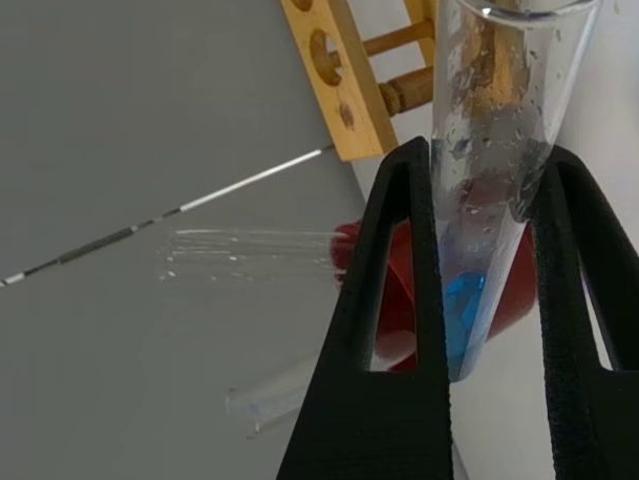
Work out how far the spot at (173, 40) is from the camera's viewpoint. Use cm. 44.3 cm, roughly.
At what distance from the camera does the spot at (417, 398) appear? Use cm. The camera is 8.0 cm from the spot at (417, 398).
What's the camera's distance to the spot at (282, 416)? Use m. Approximately 0.238 m.
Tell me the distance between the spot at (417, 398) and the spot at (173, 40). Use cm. Approximately 40.4 cm.
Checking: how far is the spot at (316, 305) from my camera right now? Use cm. Its depth is about 49.6 cm.
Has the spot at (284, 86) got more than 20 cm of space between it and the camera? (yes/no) Yes.
